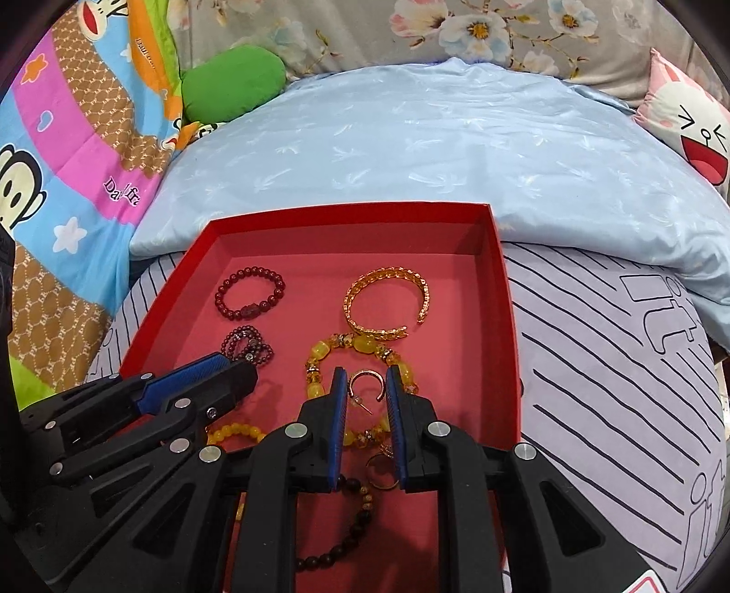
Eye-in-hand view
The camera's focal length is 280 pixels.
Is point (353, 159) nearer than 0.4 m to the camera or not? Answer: Yes.
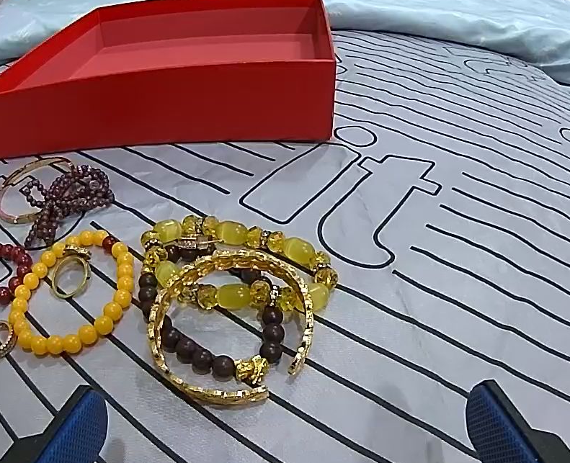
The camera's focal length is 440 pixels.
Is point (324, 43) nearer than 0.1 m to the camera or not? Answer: No.
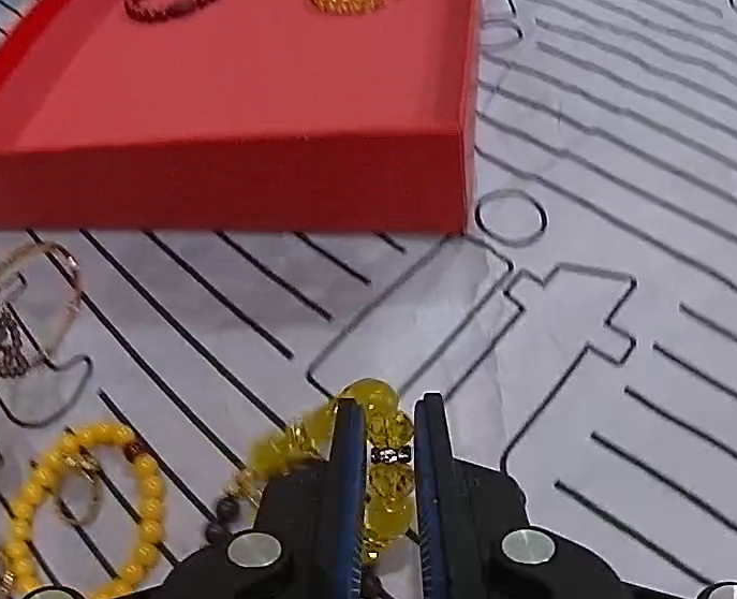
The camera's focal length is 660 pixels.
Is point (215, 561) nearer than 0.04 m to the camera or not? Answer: No.
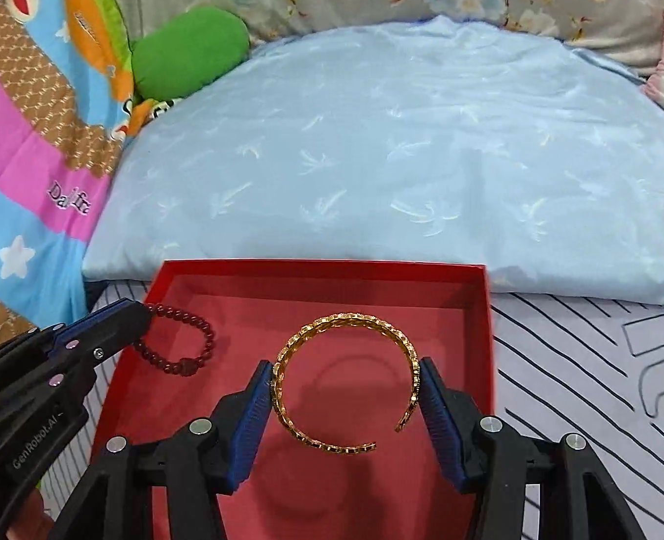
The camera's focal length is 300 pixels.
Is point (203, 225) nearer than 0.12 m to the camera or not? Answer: No.
